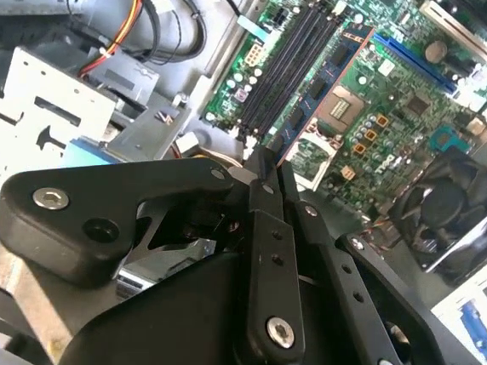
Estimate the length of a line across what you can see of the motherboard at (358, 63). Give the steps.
Real size ≈ 23.8 cm
Edges: (266, 6), (468, 132)
Apparent size = √((468 - 266)² + (132 - 6)²) = 238 px
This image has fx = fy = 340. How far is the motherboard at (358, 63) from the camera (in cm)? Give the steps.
Depth = focal length · real size / apparent size = 340 · 23.8 / 238 = 34.0 cm
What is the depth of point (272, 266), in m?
0.079
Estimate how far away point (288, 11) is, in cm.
30.4
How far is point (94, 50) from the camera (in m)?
0.287
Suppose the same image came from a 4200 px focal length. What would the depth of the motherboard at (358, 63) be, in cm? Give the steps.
Depth = focal length · real size / apparent size = 4200 · 23.8 / 238 = 420.0 cm
